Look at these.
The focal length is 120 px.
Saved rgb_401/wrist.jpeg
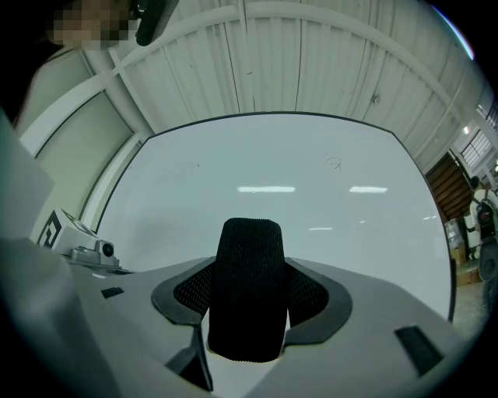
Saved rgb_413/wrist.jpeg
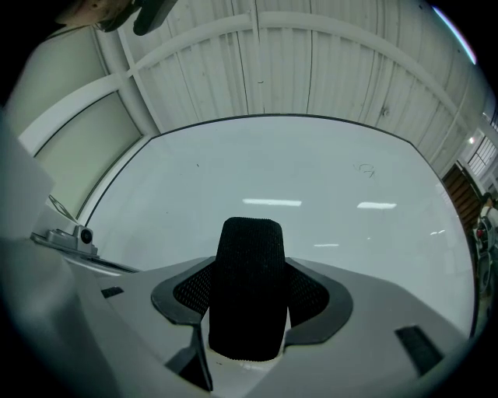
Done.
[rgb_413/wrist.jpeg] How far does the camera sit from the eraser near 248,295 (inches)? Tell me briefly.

Approximately 3 inches.

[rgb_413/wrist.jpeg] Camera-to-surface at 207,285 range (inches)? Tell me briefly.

The camera is 3 inches from the surface at 207,285.

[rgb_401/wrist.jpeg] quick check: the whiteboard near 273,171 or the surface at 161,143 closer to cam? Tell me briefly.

The whiteboard near 273,171 is in front.

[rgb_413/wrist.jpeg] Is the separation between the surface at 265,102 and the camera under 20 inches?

No

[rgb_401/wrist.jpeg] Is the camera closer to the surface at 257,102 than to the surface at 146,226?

No

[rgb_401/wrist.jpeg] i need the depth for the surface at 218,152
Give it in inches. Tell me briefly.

Depth: 11 inches.

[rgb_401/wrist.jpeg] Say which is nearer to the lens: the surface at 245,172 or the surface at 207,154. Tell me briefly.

The surface at 245,172 is the nearer one.

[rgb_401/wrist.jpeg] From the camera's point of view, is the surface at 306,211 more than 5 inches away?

Yes

